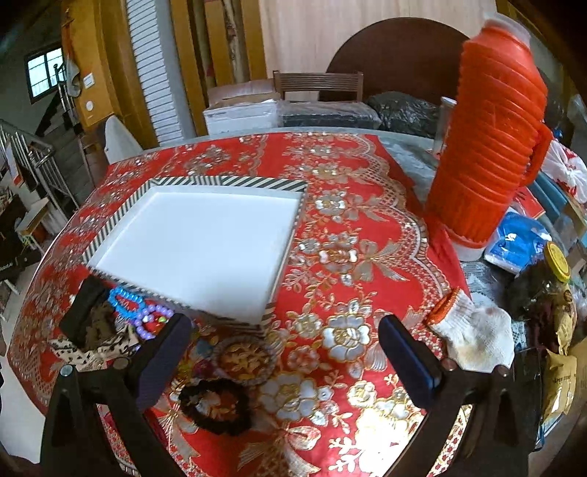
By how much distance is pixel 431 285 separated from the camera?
0.233 m

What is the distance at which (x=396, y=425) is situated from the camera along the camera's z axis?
0.140 m

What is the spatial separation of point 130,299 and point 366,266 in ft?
1.022

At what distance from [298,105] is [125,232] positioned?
2.358ft

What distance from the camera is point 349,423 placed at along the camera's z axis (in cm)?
15.0

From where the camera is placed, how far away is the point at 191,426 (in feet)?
0.499

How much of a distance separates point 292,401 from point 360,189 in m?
0.339

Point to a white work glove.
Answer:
(473, 334)

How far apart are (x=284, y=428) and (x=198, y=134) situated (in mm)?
1318

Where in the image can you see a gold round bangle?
(245, 360)

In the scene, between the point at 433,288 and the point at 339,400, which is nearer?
the point at 339,400

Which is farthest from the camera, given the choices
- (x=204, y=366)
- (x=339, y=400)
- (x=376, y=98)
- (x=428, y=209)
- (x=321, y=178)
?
(x=376, y=98)

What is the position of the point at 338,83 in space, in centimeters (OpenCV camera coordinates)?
(24.0, -72.8, 75.5)

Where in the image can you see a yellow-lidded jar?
[547, 282]

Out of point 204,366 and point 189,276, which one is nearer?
point 204,366

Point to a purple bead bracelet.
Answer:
(154,317)

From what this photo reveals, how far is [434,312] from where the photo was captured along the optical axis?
20.5 cm

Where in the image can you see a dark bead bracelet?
(217,406)

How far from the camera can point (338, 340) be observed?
0.675 ft

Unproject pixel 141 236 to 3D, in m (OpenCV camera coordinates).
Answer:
(-0.243, -0.025, 0.330)

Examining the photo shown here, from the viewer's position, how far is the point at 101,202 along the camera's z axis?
0.450m

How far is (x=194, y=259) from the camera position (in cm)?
28.6

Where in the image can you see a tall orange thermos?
(488,146)
